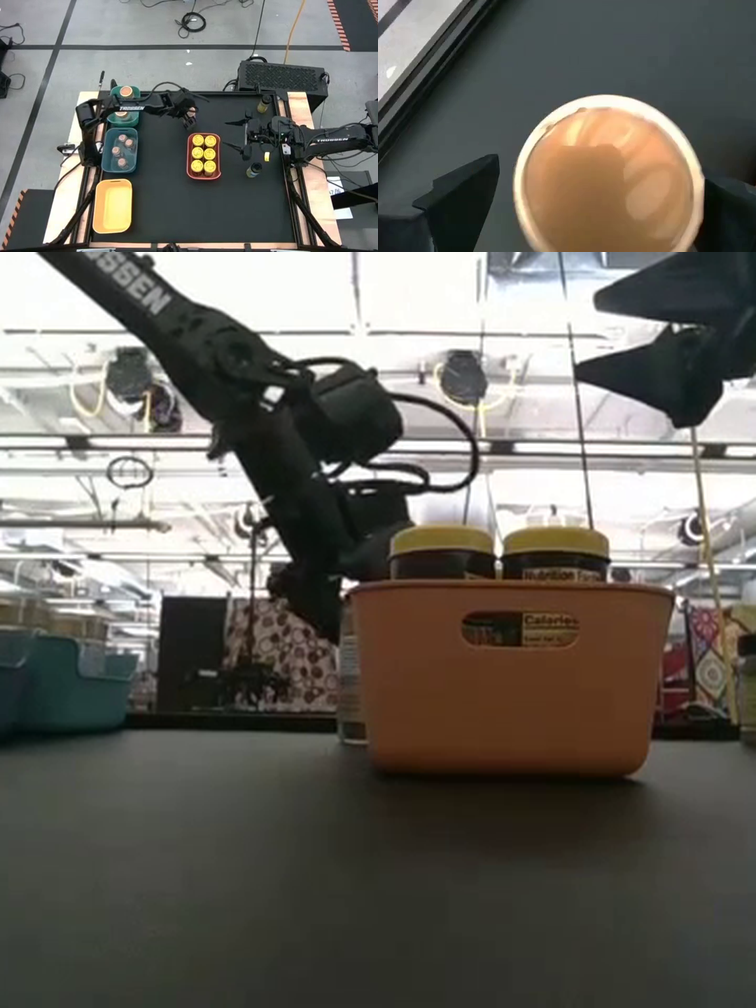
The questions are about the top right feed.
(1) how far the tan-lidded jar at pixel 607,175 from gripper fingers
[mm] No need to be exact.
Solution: 33
